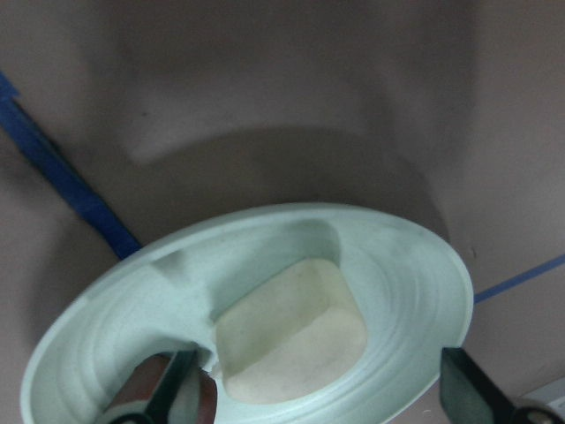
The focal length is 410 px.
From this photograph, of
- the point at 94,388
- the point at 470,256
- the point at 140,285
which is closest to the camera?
the point at 140,285

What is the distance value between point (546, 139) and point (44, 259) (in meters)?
0.207

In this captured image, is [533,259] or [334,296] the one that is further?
[533,259]

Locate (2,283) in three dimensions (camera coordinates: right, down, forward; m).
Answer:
(-0.102, 0.026, 0.146)

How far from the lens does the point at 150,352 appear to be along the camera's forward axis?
185mm

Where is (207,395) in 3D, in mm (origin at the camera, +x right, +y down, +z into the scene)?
(-35, 81, 180)

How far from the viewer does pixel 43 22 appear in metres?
0.103

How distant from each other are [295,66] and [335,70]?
0.014 m

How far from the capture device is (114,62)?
0.113 meters

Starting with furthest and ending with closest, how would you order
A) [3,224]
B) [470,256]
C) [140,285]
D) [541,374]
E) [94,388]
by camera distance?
[541,374] > [470,256] > [94,388] > [140,285] > [3,224]

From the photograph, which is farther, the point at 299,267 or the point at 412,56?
the point at 299,267

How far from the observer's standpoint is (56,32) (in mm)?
105

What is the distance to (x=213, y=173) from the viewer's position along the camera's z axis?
14.3 cm

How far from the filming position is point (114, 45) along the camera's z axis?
111 millimetres

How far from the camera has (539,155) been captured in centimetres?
18.2

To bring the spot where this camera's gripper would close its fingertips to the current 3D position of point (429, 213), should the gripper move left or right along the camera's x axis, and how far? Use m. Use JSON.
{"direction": "right", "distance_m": 0.053}

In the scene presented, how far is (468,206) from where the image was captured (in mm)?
190

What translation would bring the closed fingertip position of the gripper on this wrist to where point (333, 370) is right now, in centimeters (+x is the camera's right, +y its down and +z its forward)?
(0.7, 0.5, 0.2)

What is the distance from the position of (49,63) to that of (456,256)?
15.4 cm

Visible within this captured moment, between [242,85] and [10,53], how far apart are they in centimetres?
6.2

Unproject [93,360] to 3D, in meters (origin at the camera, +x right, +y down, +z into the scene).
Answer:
(-0.083, 0.064, 0.175)

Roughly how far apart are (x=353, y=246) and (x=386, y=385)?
0.369 ft

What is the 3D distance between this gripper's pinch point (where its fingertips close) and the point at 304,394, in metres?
0.021

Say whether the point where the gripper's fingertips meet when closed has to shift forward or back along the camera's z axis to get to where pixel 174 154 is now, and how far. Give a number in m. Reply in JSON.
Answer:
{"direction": "back", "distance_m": 0.026}

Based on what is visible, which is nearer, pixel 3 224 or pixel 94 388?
pixel 3 224

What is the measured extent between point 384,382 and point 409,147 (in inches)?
5.96

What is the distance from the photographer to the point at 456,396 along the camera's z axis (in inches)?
5.18
